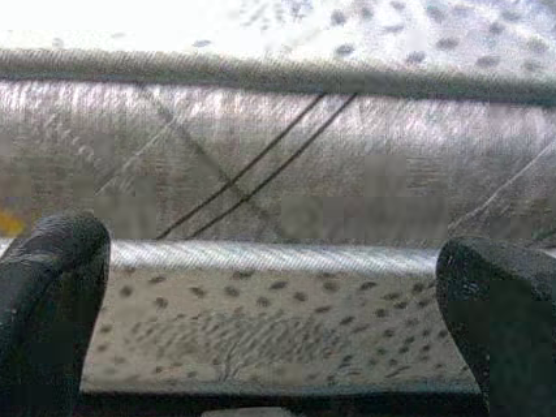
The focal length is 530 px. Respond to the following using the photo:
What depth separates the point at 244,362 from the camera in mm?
272

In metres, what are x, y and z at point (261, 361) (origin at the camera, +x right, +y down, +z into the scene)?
(-0.009, 0.079, 0.271)

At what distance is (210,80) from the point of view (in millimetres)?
177

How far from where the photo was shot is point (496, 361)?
0.084 meters

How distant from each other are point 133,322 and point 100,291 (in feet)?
0.468

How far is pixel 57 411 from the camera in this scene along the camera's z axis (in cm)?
7.5

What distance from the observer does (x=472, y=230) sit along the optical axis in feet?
0.656

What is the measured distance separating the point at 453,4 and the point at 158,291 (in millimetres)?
167

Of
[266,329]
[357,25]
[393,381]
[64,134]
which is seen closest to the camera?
[64,134]

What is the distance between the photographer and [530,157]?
0.190 metres

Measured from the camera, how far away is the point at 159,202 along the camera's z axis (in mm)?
185

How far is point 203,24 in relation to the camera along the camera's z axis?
0.192 metres

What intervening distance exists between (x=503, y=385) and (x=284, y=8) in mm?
165

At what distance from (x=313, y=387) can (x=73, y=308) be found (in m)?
0.250

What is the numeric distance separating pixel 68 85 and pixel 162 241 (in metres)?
0.063

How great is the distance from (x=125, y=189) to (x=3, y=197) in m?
0.044

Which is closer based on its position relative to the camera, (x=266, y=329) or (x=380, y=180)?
(x=380, y=180)

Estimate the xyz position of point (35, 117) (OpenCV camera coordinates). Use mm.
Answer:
(-80, -30, 171)

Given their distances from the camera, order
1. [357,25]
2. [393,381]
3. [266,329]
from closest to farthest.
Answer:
1. [357,25]
2. [266,329]
3. [393,381]

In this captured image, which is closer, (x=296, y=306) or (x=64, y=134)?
(x=64, y=134)

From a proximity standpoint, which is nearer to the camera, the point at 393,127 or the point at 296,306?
the point at 393,127

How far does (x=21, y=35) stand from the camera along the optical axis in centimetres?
17.7

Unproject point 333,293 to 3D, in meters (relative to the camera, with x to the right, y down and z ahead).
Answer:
(0.023, 0.035, 0.221)
